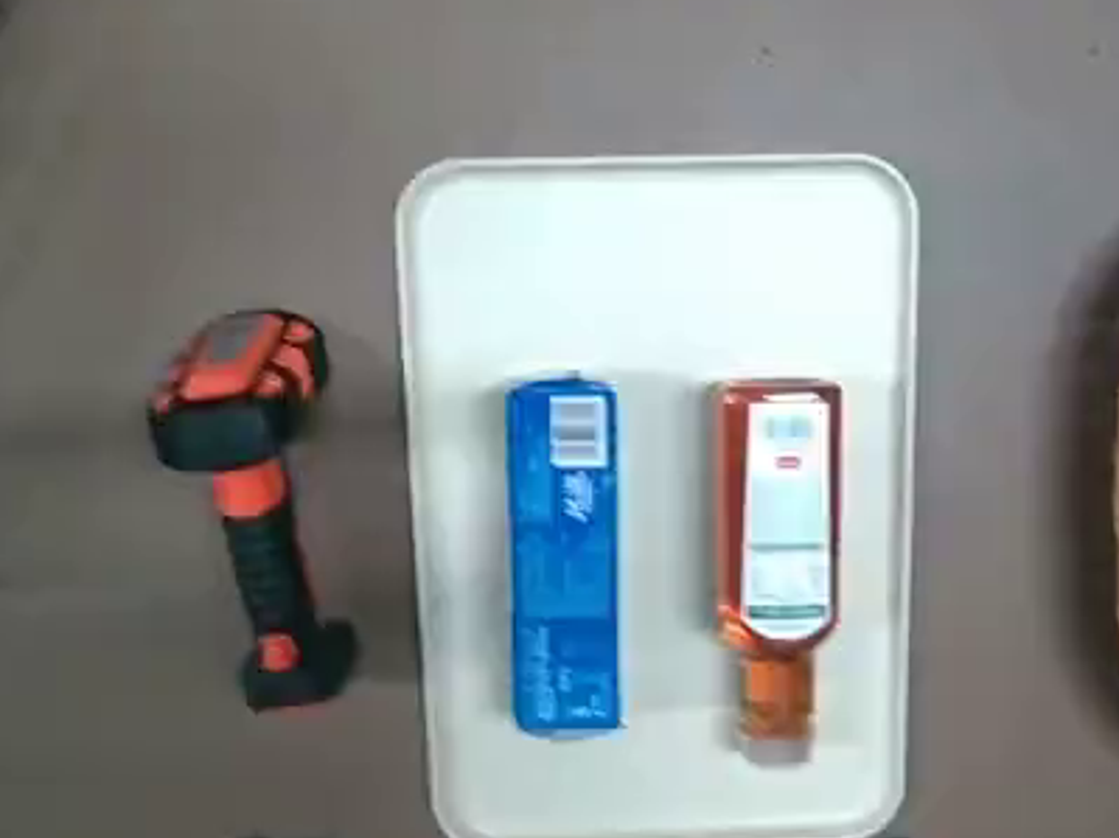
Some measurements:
Prompt: Tell me if the blue Oreo cookie would slide into a 7 centimetres opening without touching the sides.
Response: Yes

Prompt: Give the true size of the blue Oreo cookie along its longest axis. Use centimeters. Tell me briefly.
Response: Probably 17.8 centimetres.

Prompt: How far is the blue Oreo cookie at pixel (565, 547) from the barcode scanner at pixel (253, 491), in centimeters? Tell me briefly.
Response: About 14.6 centimetres apart.

Prompt: Say the depth of the Oriental Leaf beverage. Use centimeters. Tell me briefly.
Response: Somewhere near 53.1 centimetres.

Prompt: How far back from the lens is the barcode scanner, in centimeters? Tell me briefly.
Response: Estimated at 49.1 centimetres.

